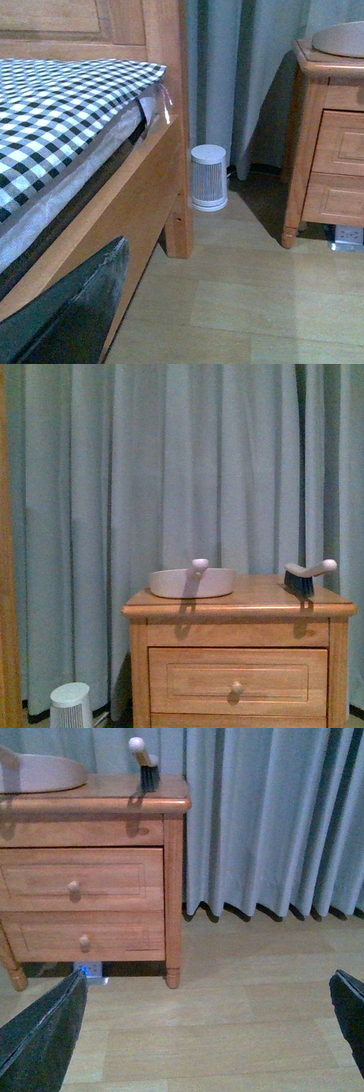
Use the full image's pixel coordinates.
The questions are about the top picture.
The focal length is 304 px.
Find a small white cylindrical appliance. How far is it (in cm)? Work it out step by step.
Location: (208, 177)
Endpoints: (209, 144), (209, 211)
Apparent span = 211 − 144 = 67 px
Real span ≈ 21.6 cm
Distance = focal length × real span ÷ apparent span = 304 × 21.6 ÷ 67 = 98.0 cm
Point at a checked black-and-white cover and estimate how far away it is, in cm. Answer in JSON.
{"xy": [46, 114], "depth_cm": 29.1}
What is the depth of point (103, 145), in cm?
35.4
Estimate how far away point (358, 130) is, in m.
0.639
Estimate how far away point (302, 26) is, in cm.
85.9
